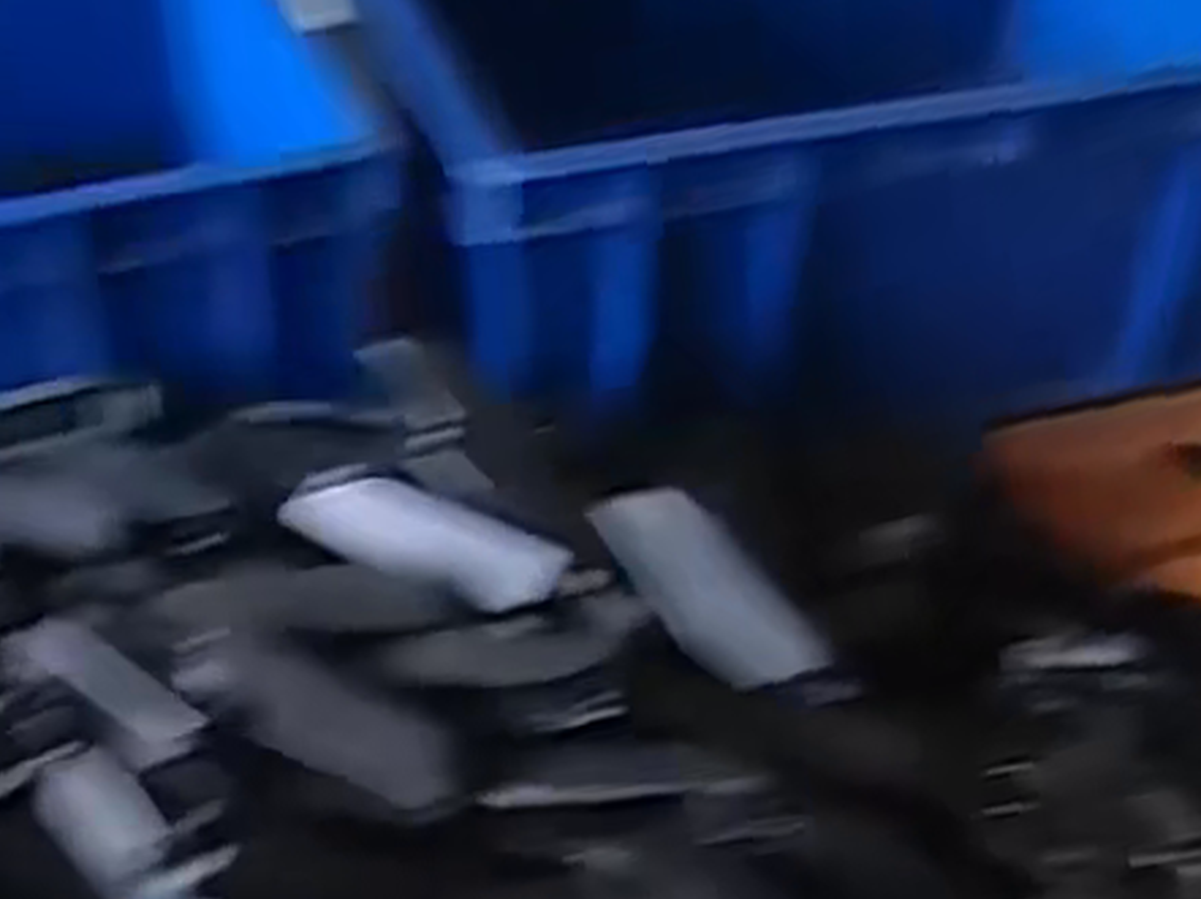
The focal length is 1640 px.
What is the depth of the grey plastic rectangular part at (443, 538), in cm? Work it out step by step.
Opposite edges: (297, 490), (559, 591)
Physical size ≈ 7.0 cm
Size in the image = sqrt((559 - 297)^2 + (591 - 490)^2) = 281 px
Distance = focal length * physical size / size in the image = 1640 * 7.0 / 281 = 40.9 cm
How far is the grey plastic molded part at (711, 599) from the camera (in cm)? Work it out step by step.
Opposite edges: (623, 493), (789, 683)
Physical size ≈ 6.1 cm
Size in the image = sqrt((789 - 623)^2 + (683 - 493)^2) = 252 px
Distance = focal length * physical size / size in the image = 1640 * 6.1 / 252 = 39.7 cm
